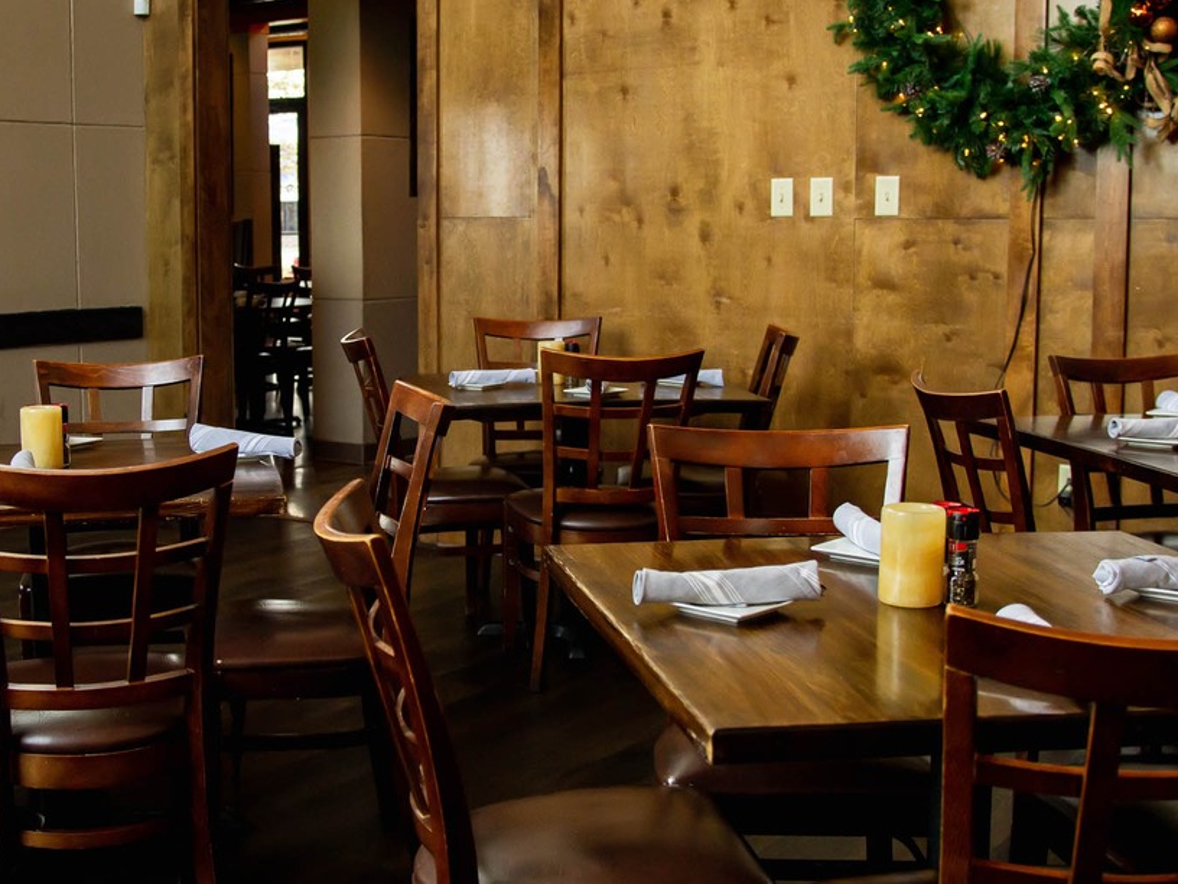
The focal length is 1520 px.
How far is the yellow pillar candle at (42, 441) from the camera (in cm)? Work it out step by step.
Opposite edges: (42, 404), (42, 469)
True span ~ 13.5 cm
Span in the image = 469 - 404 = 65 px
Distance from the camera = focal length * true span / span in the image = 1520 * 13.5 / 65 = 315.7 cm
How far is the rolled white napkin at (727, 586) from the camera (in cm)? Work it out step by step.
Opposite edges: (632, 590), (820, 581)
True span ~ 25.4 cm
Span in the image = sqrt((820 - 632)**2 + (590 - 581)**2) = 188 px
Distance from the camera = focal length * true span / span in the image = 1520 * 25.4 / 188 = 205.4 cm
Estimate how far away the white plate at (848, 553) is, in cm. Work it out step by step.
Opposite edges: (810, 548), (878, 557)
True span ~ 10.8 cm
Span in the image = sqrt((878 - 810)**2 + (557 - 548)**2) = 69 px
Distance from the camera = focal length * true span / span in the image = 1520 * 10.8 / 69 = 237.9 cm
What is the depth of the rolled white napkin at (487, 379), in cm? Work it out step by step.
Opposite edges: (447, 380), (536, 378)
True span ~ 27.6 cm
Span in the image = sqrt((536 - 447)**2 + (380 - 378)**2) = 89 px
Distance from the camera = focal length * true span / span in the image = 1520 * 27.6 / 89 = 471.4 cm
